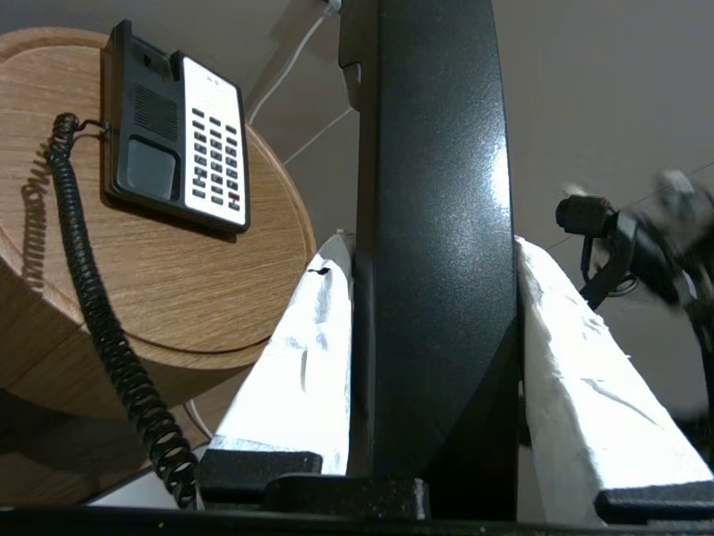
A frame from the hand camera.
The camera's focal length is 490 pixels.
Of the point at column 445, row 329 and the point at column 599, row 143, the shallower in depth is the point at column 445, row 329.
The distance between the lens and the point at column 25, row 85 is 470 mm.
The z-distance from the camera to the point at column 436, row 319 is 95 mm.
